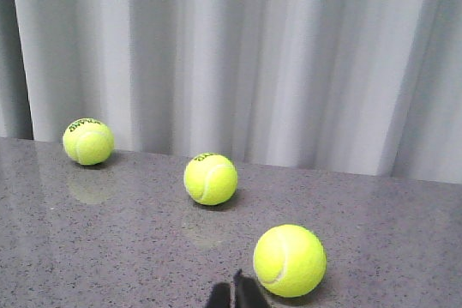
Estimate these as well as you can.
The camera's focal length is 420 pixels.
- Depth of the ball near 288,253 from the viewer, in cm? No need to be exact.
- About 37 centimetres
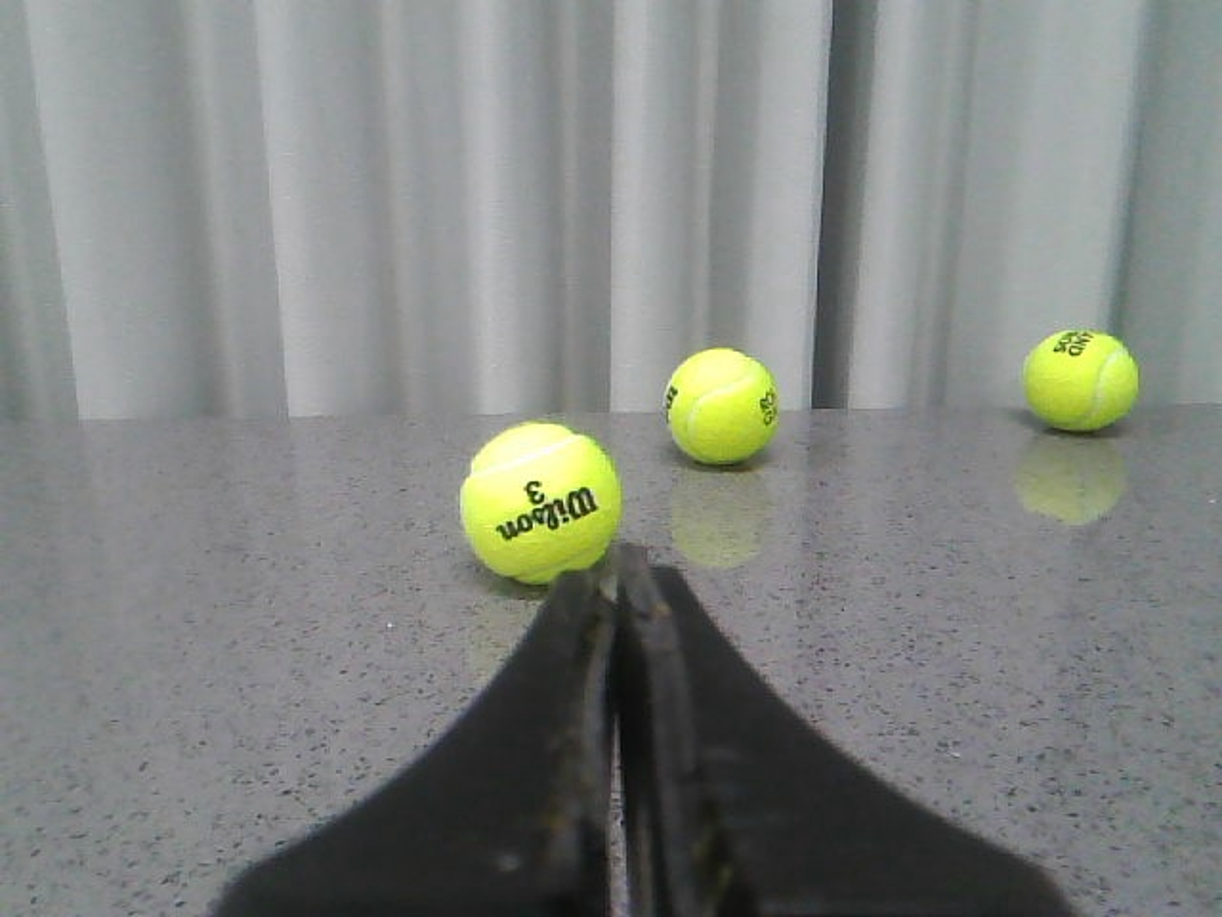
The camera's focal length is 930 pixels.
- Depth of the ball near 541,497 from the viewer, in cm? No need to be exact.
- About 37 centimetres
